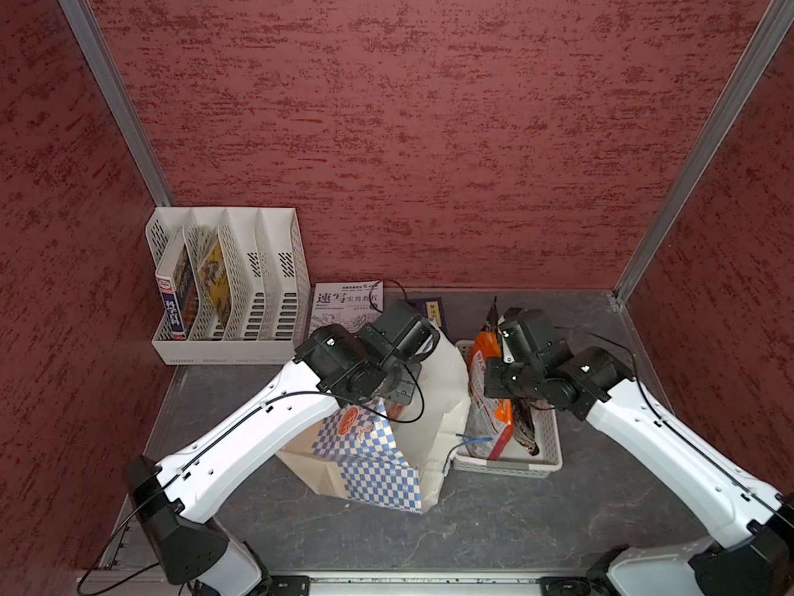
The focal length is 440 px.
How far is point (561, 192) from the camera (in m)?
1.03
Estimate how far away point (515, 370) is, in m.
0.66
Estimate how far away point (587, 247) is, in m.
1.16
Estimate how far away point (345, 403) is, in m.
0.49
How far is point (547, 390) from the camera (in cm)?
54.7
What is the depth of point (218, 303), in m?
1.05
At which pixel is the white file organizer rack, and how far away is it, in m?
(212, 262), 0.998 m
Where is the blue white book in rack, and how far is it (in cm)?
(175, 273), 93.7 cm
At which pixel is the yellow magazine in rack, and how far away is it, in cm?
(212, 271), 100.9 cm
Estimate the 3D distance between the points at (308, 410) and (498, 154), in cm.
75.8
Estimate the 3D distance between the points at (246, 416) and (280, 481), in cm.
50.7
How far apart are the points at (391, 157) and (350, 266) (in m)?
0.35
